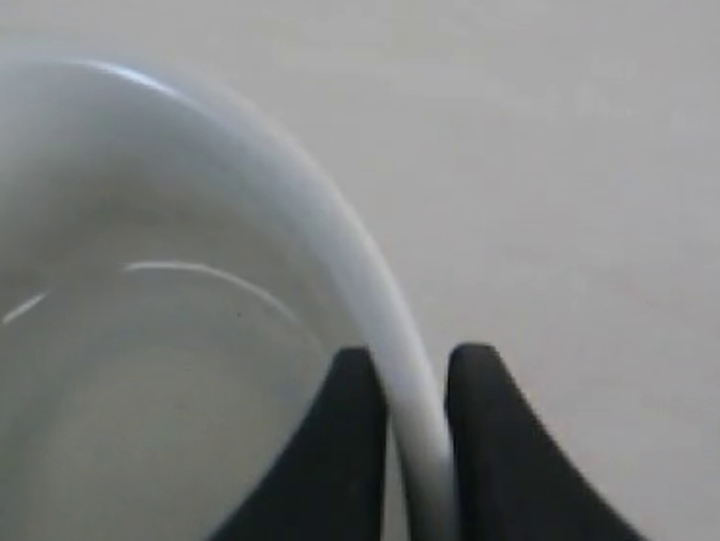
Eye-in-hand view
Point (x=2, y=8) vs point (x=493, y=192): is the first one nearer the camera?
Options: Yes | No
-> No
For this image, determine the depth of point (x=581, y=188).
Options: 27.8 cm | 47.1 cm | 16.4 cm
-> 27.8 cm
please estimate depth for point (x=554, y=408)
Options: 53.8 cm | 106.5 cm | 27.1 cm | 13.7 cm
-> 27.1 cm
